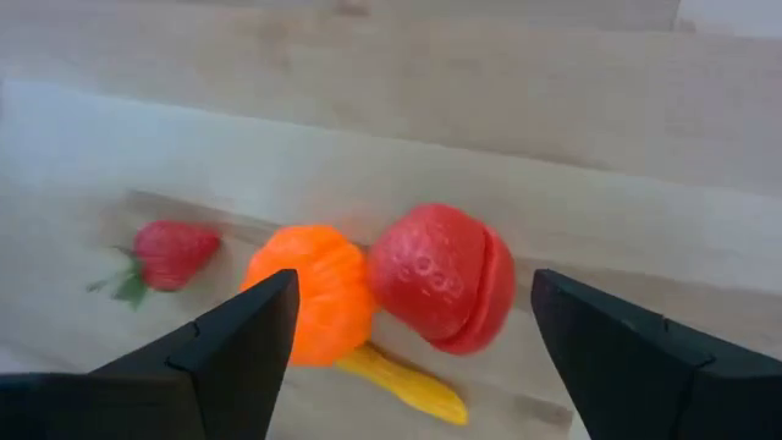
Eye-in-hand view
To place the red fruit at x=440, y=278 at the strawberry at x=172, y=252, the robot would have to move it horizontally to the left in the image.
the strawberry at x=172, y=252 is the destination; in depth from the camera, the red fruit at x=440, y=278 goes farther
